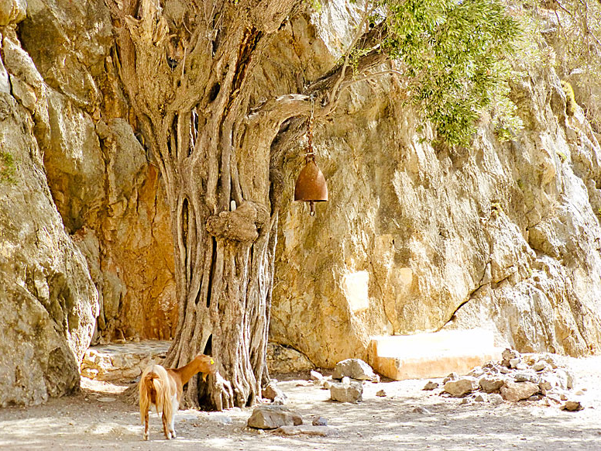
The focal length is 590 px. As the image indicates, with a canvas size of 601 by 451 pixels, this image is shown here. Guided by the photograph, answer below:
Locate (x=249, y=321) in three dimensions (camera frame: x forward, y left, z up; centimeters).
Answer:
(826, 71, -136)

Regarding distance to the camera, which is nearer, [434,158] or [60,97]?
[60,97]

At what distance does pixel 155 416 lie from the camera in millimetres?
7006

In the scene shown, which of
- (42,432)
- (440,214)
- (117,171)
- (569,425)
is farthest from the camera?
(440,214)

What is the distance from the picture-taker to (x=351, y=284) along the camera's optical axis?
11.3 m

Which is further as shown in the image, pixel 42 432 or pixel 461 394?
pixel 461 394

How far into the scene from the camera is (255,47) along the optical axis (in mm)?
7959

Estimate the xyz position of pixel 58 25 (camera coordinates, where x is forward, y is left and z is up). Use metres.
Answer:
(10.08, 4.17, 3.44)

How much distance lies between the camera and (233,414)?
24.2 feet

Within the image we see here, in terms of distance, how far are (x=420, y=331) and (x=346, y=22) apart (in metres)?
6.62

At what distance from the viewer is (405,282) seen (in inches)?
466

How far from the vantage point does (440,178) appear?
12.9 metres

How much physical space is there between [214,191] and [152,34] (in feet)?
7.33

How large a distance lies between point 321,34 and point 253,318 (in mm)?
6276

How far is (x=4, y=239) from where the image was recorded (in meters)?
7.46

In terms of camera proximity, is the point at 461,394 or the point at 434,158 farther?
the point at 434,158

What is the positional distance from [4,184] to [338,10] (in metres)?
7.84

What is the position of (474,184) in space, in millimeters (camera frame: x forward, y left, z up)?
(13512, -3983, 932)

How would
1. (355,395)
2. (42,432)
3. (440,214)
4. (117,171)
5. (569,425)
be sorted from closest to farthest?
(42,432)
(569,425)
(355,395)
(117,171)
(440,214)

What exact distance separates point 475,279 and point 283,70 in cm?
602

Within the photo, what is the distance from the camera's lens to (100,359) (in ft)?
30.1

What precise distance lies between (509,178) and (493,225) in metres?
1.55

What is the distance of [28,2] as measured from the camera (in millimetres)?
9819
